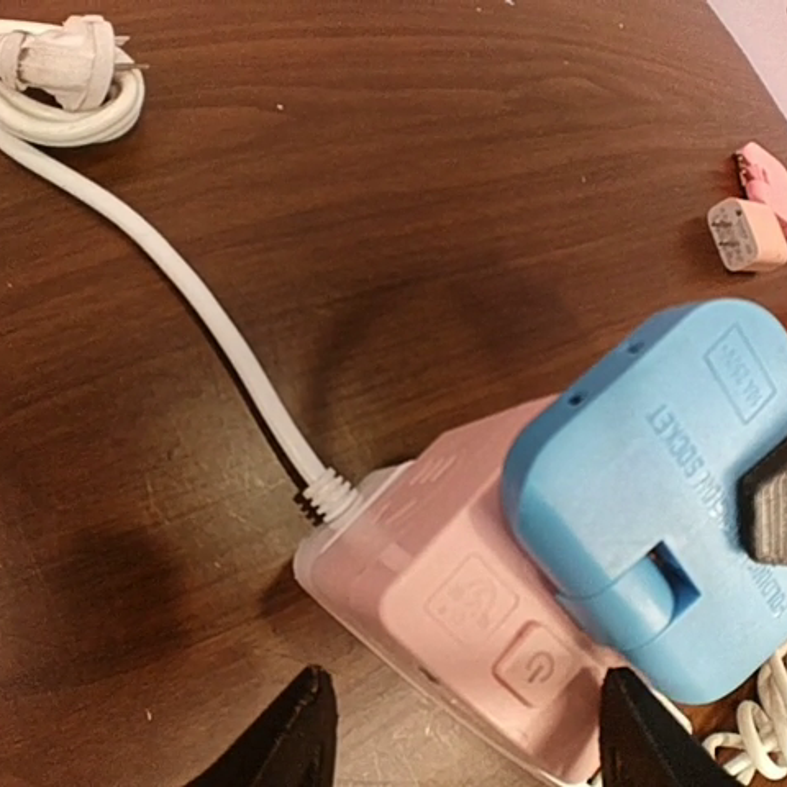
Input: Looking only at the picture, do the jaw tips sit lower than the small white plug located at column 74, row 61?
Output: yes
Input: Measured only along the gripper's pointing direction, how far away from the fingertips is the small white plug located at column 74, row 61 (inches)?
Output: 3.3in
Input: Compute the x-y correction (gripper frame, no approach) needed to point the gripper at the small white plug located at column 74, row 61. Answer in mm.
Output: left 119mm, up 135mm
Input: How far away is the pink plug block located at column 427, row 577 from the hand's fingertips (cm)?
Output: 2.8cm
